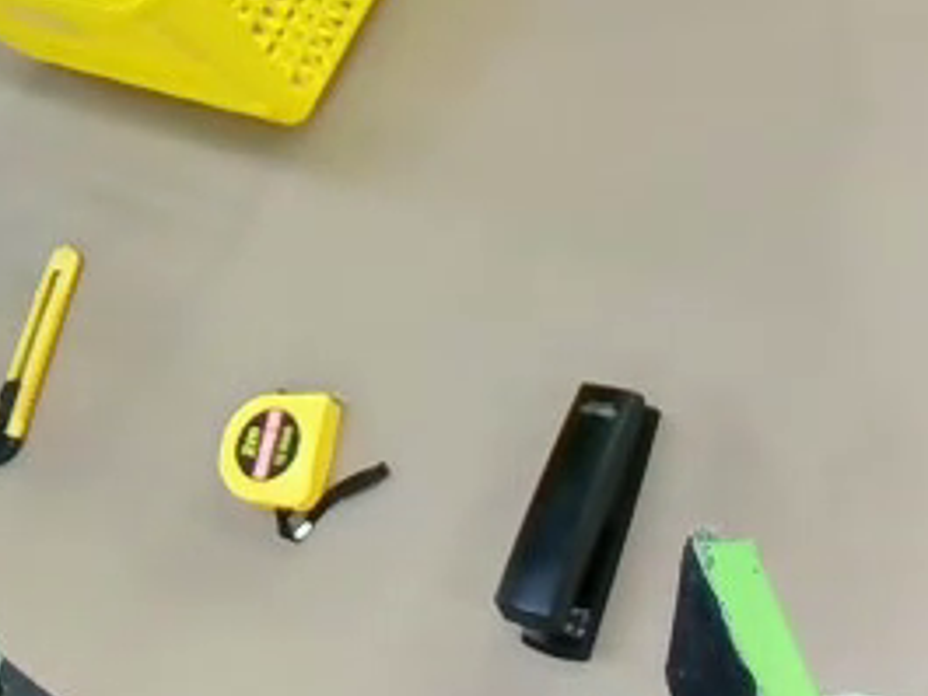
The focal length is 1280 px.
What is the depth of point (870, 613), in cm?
47.6
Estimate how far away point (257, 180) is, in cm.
75.6
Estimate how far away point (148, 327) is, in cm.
74.2
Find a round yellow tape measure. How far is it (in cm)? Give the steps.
Position in the image: (281, 442)
Edges: (253, 403), (327, 505)
Apparent span = √((327 − 253)² + (505 − 403)²) = 126 px
Physical span ≈ 6.6 cm
Depth = focal length × physical span / apparent span = 1280 × 6.6 / 126 = 67.0 cm
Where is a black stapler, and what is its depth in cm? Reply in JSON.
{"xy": [551, 592], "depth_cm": 50.0}
